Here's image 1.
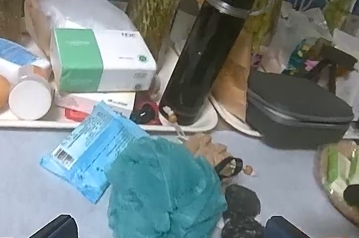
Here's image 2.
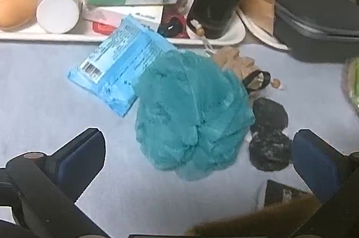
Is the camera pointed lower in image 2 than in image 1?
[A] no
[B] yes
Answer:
B
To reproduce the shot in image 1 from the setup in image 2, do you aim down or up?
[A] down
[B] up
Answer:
B
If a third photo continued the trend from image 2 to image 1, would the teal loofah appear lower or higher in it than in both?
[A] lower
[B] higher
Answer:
A
